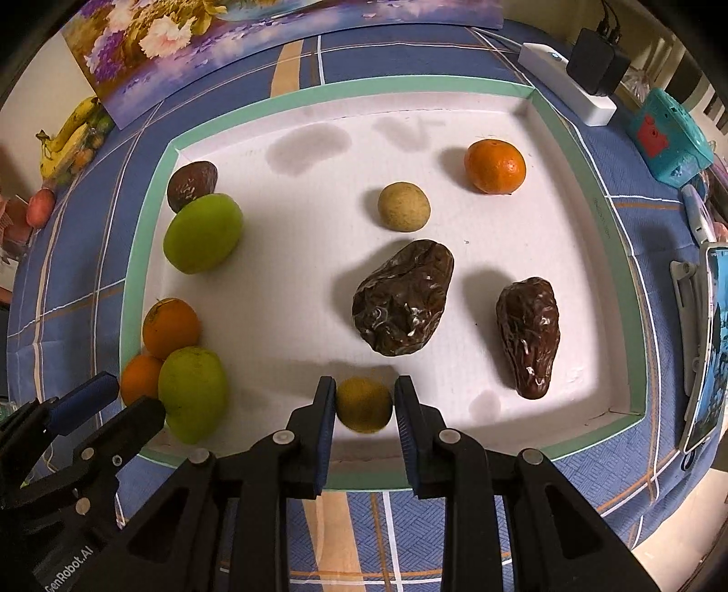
Prompt: What's the camera depth reading for point <249, 419>, in meters? Tell me briefly.
Response: I'd estimate 0.132m.

Prompt: What's the camera depth reading for point <511, 154>, in meters? Tell me briefly.
Response: I'd estimate 0.114m.

Prompt: What's the camera depth reading for point <215, 403>, in meters? Tell me briefly.
Response: I'd estimate 0.116m.

Prompt: What's the camera depth reading for point <311, 371>, in meters? Tell me briefly.
Response: I'd estimate 0.133m.

Prompt: What's the camera depth reading for point <353, 414>, in meters? Tell me briefly.
Response: I'd estimate 0.111m.

Prompt: What's the camera depth reading for point <351, 368>, in meters? Tell me briefly.
Response: I'd estimate 0.131m.

